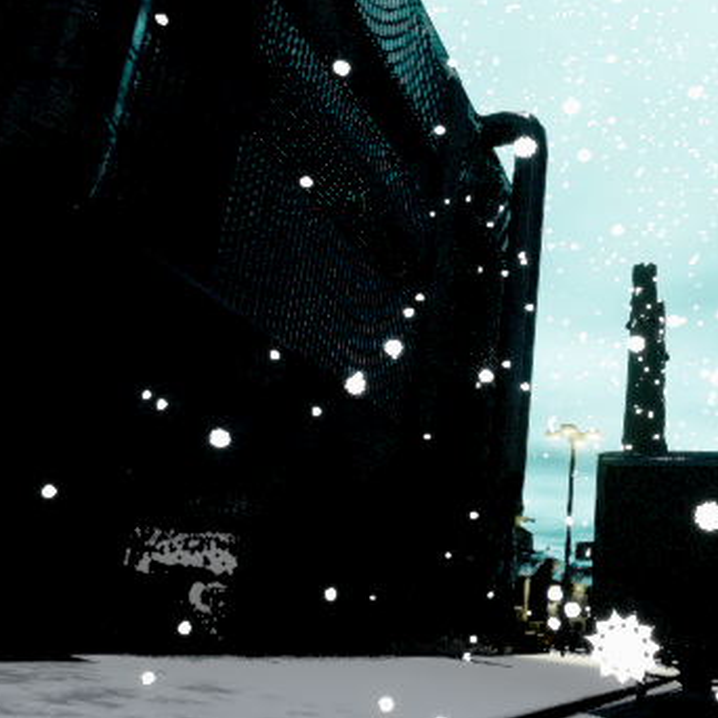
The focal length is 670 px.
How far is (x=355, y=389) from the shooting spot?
531 centimetres

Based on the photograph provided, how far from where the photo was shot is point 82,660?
6.96 m

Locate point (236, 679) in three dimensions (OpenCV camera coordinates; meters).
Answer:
(-1.30, 3.43, 6.88)

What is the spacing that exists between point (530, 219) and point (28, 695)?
17584 millimetres

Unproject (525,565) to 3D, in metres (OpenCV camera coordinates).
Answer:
(15.11, 18.72, 58.10)

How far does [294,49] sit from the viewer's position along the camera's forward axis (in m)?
12.5

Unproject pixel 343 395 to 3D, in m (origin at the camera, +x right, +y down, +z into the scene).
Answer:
(-0.27, 0.77, 13.13)

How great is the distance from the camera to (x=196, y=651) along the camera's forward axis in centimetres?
919

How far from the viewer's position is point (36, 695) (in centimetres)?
464

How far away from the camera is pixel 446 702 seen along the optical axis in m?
7.03

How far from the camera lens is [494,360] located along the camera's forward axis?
21206 mm

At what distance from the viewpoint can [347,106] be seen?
14045 mm

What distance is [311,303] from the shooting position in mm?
12405
